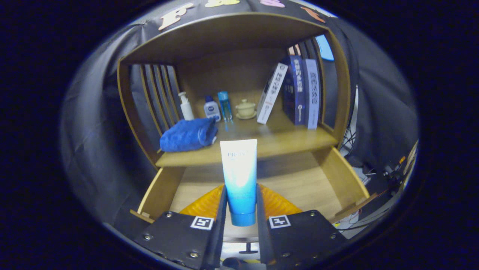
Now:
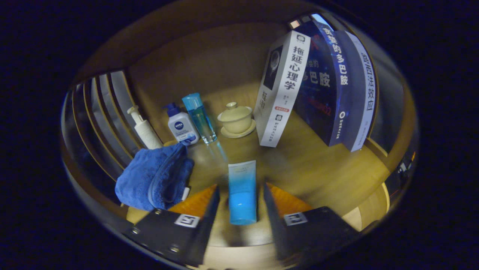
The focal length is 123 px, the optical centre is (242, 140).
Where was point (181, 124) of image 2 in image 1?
[212, 108]
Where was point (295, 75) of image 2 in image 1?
[276, 87]
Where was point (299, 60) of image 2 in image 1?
[279, 79]
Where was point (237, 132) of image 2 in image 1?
[245, 116]
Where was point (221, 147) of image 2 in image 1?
[234, 124]
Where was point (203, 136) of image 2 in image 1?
[224, 117]
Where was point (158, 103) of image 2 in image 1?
[196, 94]
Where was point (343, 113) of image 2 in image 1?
[300, 106]
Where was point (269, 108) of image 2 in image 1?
[263, 102]
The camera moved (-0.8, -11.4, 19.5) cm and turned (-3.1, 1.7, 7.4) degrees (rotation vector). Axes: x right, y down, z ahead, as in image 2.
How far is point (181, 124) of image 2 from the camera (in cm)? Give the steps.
Match in image 1: (212, 108)
Lens distortion: too large to triangulate
Depth ≈ 26.8 cm
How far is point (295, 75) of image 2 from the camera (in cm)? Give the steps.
Match in image 1: (276, 87)
Lens distortion: too large to triangulate
Depth ≈ 14.5 cm
